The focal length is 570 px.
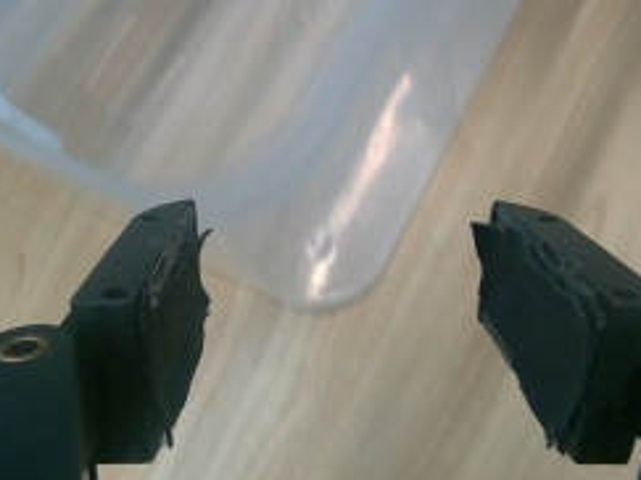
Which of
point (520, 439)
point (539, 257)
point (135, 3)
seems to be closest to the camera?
point (539, 257)

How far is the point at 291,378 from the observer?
20.9cm

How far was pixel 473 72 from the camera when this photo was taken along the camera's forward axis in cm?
23.7

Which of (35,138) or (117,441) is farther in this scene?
(35,138)

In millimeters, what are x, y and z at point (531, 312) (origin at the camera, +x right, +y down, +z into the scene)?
(34, 12, 93)

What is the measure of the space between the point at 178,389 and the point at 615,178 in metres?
0.175

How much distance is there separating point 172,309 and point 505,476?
136 millimetres

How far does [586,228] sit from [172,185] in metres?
0.172

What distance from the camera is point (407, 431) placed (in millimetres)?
190

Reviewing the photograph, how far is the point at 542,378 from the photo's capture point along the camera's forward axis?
0.089 meters

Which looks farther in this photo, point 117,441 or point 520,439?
point 520,439

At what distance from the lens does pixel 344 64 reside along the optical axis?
0.259 m

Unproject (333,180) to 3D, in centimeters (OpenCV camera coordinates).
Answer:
(0.5, -2.4, 23.6)

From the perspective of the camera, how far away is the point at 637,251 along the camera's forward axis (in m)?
0.191

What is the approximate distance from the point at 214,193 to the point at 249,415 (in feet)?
0.321

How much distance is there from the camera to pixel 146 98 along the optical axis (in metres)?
0.288

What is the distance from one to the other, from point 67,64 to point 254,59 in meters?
0.120

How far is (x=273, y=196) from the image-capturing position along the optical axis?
242mm

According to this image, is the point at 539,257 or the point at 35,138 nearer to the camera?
the point at 539,257

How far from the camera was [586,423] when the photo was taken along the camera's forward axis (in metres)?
0.080

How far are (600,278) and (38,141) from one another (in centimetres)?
29.8

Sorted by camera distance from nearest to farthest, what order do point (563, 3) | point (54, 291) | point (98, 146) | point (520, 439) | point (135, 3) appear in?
1. point (520, 439)
2. point (563, 3)
3. point (54, 291)
4. point (98, 146)
5. point (135, 3)

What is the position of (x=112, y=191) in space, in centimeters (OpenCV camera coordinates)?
(-10.0, -2.3, 27.1)
